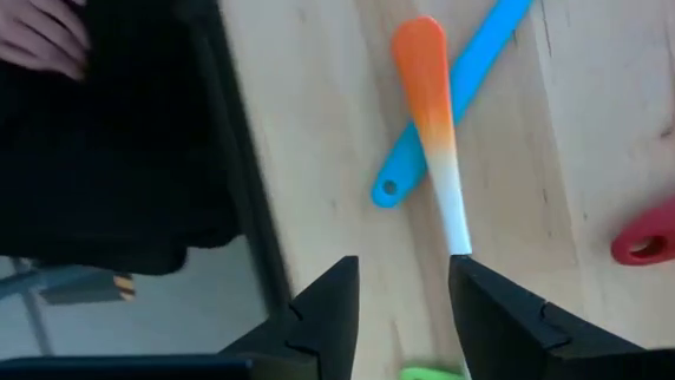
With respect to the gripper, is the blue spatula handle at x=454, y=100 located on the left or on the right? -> right
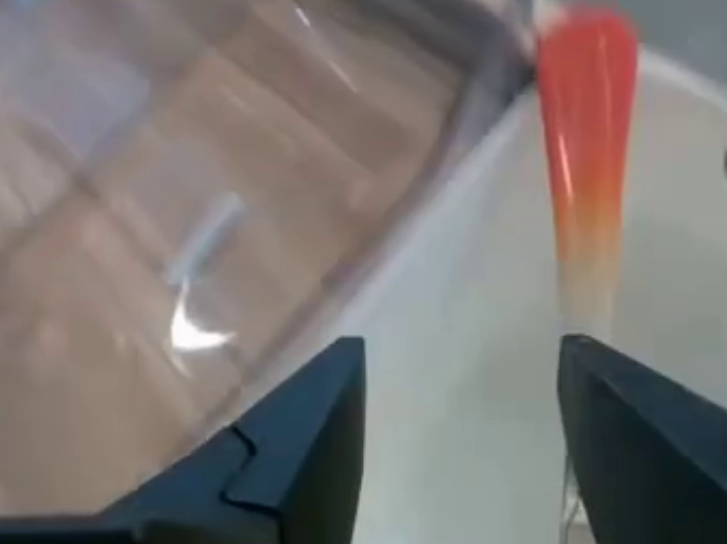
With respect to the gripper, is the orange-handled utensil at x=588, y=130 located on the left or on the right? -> right
